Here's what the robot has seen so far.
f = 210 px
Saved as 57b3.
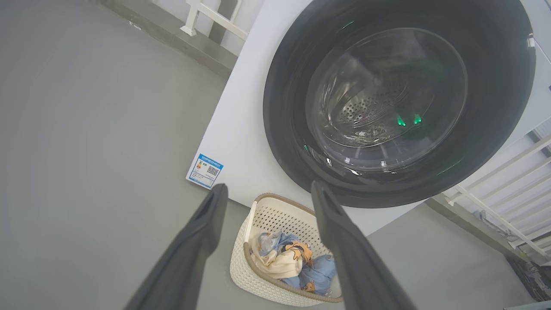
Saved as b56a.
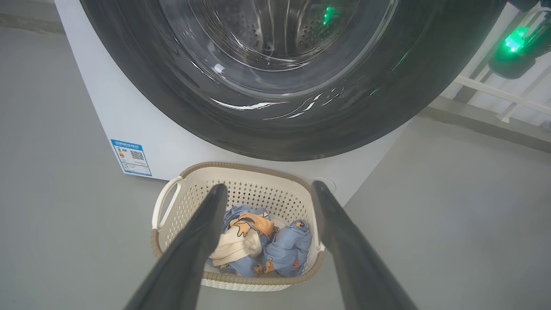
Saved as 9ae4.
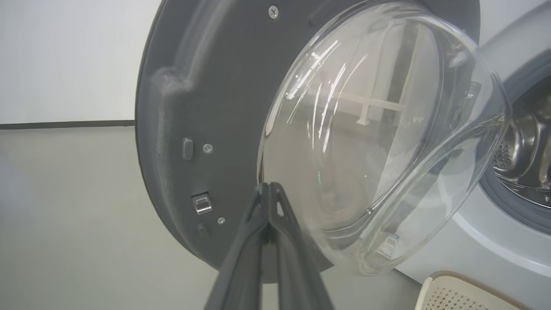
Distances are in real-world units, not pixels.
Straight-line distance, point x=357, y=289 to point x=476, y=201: 331mm.
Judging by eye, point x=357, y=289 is 521mm from the camera.
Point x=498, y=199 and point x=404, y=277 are 306mm apart.
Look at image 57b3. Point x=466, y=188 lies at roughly 1370mm from the camera.
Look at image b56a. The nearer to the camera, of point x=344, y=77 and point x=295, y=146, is point x=344, y=77.
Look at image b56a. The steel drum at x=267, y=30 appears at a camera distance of 333mm.
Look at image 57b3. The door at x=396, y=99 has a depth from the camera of 445mm.
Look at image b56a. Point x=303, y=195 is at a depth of 461mm.
